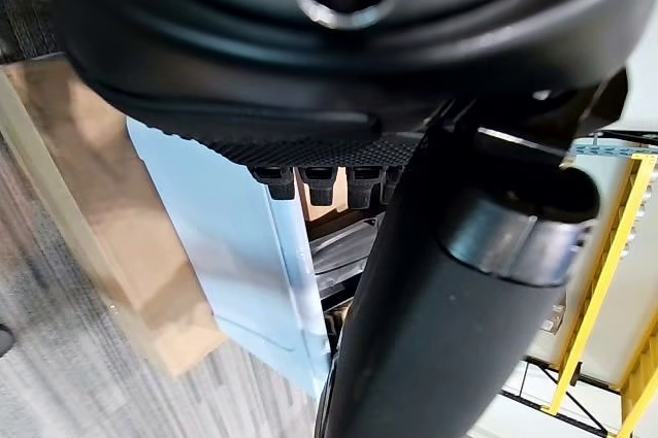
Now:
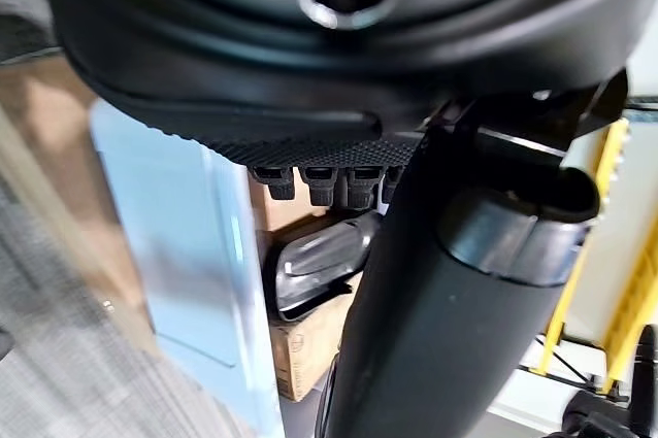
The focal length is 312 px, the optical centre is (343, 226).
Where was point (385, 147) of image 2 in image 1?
on the gripper
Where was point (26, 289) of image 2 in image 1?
[33, 287]
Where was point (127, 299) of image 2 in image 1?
[132, 305]
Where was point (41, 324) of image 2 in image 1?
[45, 324]
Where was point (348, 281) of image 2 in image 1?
hidden
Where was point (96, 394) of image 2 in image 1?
[93, 399]
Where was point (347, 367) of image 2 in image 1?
on the gripper
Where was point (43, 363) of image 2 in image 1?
[43, 364]
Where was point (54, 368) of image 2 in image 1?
[52, 370]
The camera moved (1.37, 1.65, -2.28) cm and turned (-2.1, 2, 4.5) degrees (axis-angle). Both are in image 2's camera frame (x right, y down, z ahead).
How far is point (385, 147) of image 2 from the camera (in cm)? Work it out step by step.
Match in image 1: it moves with the camera, so can't triangulate
Depth by eye ≈ 8.8 cm
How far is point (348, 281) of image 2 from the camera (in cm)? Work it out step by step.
Match in image 1: hidden, so can't triangulate
Depth by eye ≈ 55.0 cm
